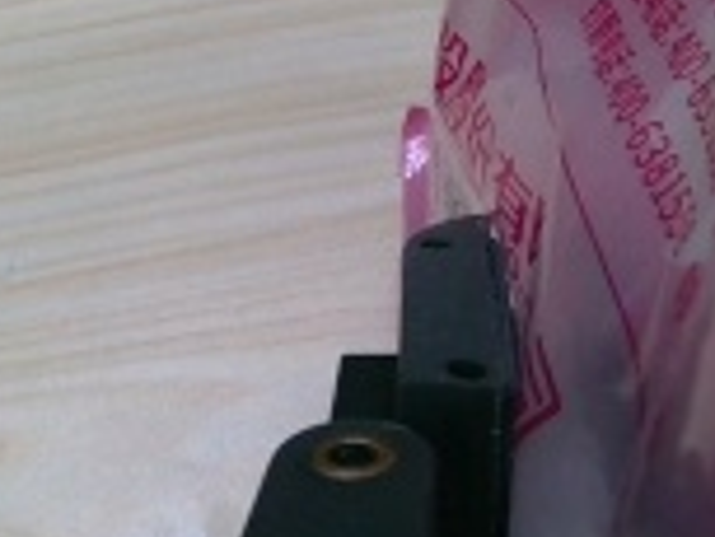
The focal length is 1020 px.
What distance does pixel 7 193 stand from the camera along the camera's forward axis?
0.204m

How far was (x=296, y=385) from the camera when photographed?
170mm

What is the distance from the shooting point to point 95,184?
0.203 m

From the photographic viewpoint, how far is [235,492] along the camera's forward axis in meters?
0.160

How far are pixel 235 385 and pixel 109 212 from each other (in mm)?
48

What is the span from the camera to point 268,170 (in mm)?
198

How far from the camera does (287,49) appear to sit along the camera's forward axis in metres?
0.218

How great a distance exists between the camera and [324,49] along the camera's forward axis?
216 millimetres

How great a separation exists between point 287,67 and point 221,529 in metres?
0.100

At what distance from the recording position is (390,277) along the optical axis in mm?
179

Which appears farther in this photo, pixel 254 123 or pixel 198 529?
pixel 254 123

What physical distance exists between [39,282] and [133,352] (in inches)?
1.00

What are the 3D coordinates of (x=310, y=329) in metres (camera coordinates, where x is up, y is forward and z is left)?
(-0.011, 0.176, 0.008)

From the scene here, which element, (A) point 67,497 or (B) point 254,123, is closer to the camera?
(A) point 67,497

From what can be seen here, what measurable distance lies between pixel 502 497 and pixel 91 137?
14.8cm

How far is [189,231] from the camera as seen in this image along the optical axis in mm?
192

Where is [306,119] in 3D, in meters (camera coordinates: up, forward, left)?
(0.029, 0.205, 0.010)

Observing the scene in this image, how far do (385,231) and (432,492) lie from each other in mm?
115

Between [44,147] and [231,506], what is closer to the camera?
[231,506]

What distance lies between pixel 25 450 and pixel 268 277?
4.9cm

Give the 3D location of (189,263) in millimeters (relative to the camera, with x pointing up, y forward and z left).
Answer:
(1, 188, 30)
